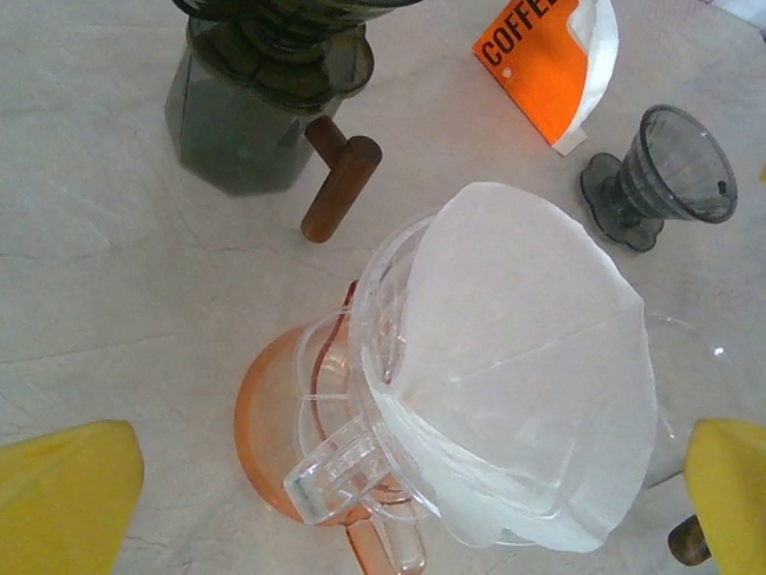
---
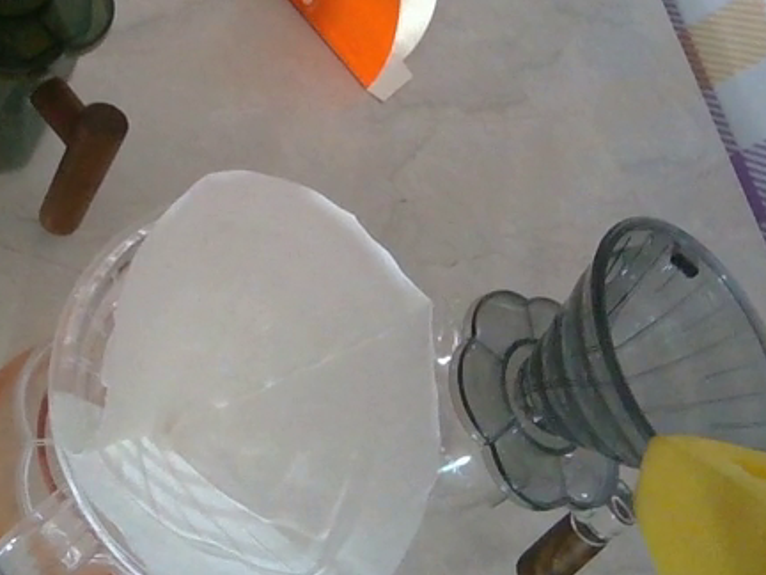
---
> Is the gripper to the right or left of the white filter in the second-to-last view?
Left.
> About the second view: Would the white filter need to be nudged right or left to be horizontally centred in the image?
Right.
